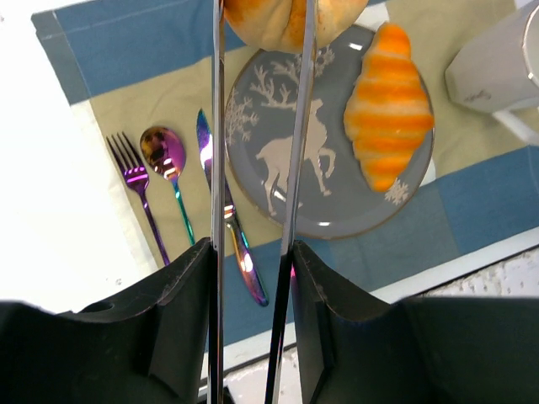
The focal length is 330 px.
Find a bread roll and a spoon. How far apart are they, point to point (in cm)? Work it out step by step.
Bread roll: pixel (388, 117), depth: about 28.9 cm
Spoon: pixel (162, 146), depth: about 30.4 cm
Offset in the image plane: about 20.6 cm
Depth offset = 30.4 - 28.9 = 1.5 cm
Total distance = sqrt(offset in the image plane^2 + depth offset^2) = sqrt(20.6^2 + 1.5^2) = 20.7 cm
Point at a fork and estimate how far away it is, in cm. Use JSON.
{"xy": [131, 167], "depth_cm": 32.6}
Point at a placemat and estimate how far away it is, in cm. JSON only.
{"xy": [131, 58], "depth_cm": 31.5}
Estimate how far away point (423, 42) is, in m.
0.338
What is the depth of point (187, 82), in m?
0.322
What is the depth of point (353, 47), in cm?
32.3
